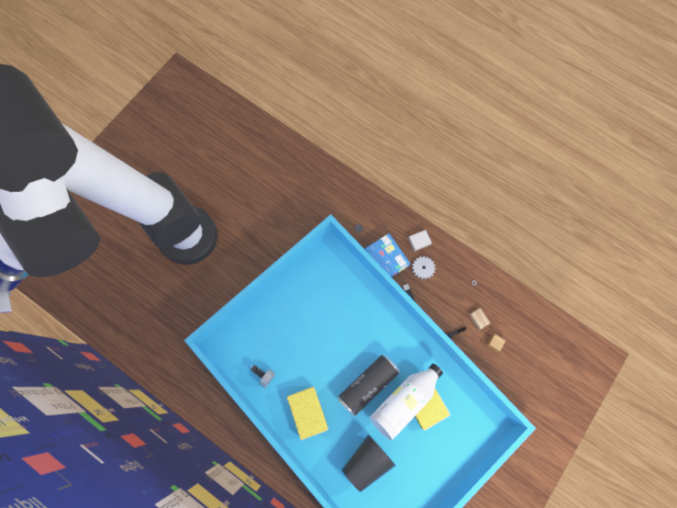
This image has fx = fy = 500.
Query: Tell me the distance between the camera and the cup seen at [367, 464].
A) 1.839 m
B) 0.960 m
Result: B
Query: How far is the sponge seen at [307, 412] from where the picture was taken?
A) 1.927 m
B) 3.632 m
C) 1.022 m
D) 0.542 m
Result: C
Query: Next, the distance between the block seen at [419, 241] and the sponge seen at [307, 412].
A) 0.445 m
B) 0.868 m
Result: A
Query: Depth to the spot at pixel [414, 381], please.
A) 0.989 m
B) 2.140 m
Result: A
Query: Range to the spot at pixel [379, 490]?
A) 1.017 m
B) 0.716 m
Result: A
